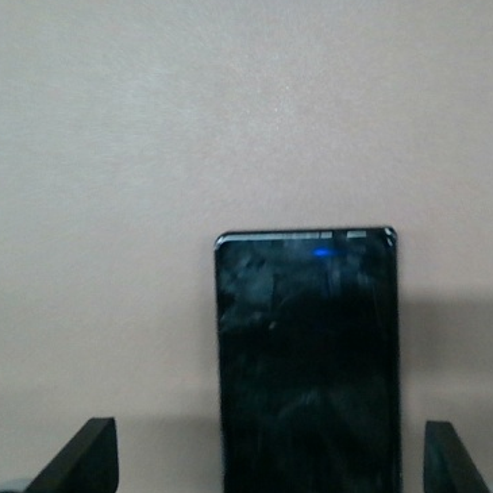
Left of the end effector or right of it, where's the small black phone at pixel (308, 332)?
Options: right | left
right
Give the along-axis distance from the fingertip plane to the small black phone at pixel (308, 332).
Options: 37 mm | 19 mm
37 mm
